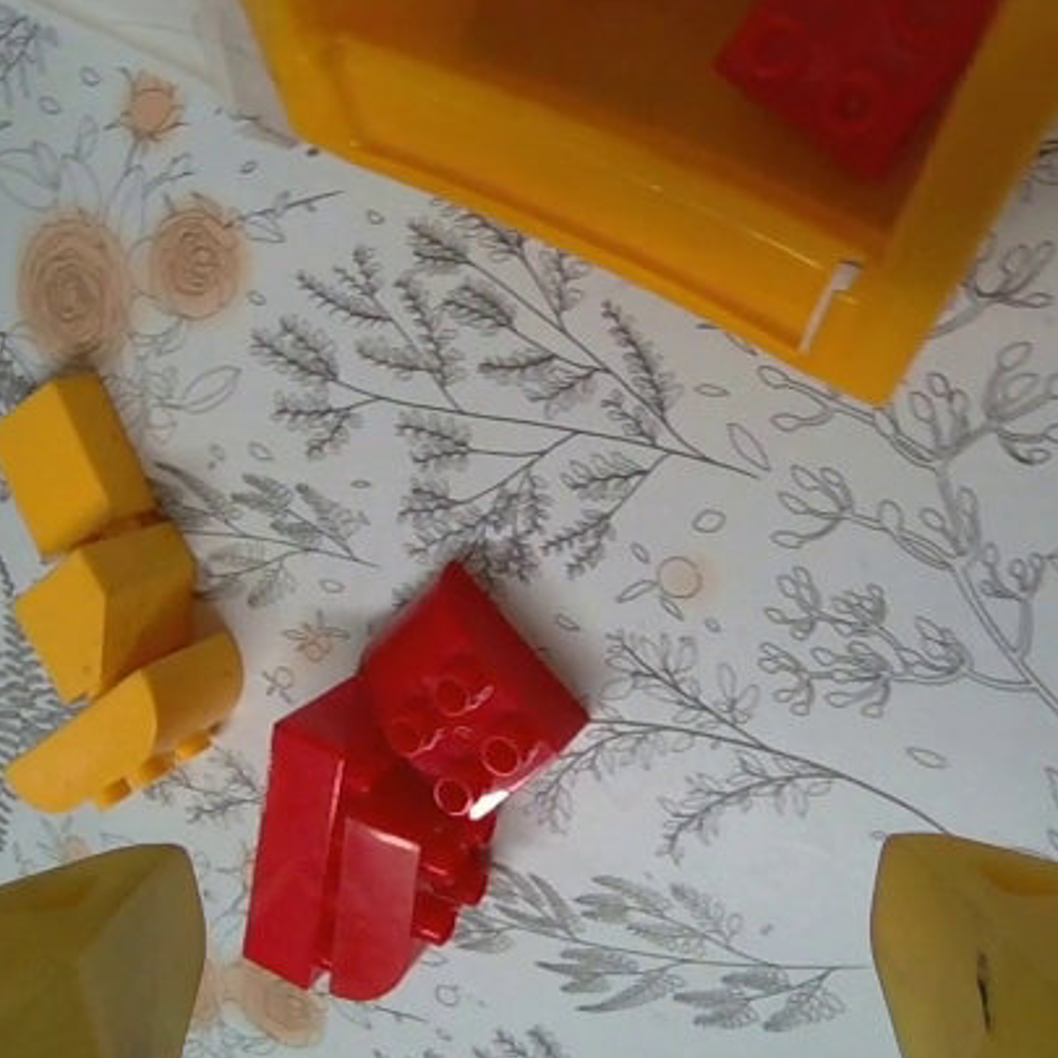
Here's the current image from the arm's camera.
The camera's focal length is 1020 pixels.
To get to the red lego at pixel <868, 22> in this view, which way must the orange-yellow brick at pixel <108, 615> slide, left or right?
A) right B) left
A
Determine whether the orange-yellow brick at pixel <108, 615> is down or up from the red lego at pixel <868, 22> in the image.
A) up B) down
B
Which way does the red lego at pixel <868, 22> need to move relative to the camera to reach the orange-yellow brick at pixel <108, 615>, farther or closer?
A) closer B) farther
B
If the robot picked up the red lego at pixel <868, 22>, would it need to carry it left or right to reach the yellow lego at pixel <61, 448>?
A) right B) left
B
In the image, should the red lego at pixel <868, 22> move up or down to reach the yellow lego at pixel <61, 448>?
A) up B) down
B
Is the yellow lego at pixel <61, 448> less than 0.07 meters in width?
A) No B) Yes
B
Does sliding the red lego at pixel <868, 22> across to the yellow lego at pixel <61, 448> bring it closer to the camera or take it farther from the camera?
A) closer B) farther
B
